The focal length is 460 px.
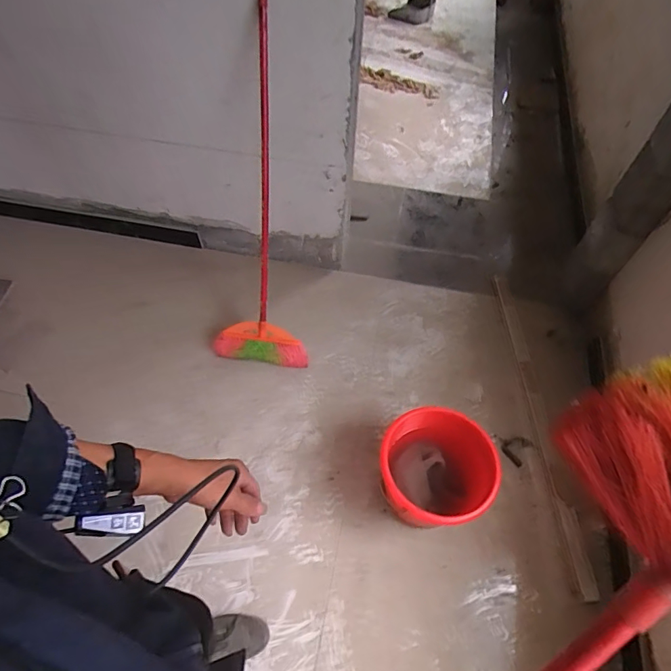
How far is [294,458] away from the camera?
1439mm

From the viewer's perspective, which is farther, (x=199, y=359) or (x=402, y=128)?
(x=402, y=128)

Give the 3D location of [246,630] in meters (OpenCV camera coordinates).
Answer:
(-0.228, 0.757, 1.161)

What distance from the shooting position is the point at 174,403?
1.525 meters

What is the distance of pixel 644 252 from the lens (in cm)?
152.7

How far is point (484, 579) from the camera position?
49.69 inches

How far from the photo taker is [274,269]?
1.846 meters

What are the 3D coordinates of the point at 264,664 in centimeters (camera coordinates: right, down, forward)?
(-18.0, 83.2, 114.2)

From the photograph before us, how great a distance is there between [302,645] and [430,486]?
21.16 inches

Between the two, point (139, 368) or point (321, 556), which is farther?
point (139, 368)

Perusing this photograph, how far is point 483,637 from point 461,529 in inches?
10.51

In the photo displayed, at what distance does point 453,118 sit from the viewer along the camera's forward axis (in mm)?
2603

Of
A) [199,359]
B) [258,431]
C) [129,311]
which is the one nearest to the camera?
[258,431]

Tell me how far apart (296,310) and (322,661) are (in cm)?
110.5

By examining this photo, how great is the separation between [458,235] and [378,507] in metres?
1.288

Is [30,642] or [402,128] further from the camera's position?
[402,128]

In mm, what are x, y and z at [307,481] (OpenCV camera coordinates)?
(-86, 452, 1401)

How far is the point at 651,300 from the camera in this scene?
4.719 ft

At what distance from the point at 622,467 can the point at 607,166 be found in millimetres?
2015

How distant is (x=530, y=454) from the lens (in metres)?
1.462

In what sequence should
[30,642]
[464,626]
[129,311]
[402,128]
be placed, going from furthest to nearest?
[402,128] → [129,311] → [464,626] → [30,642]

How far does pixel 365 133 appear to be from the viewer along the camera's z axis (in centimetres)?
242.1

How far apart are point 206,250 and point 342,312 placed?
63.9 centimetres
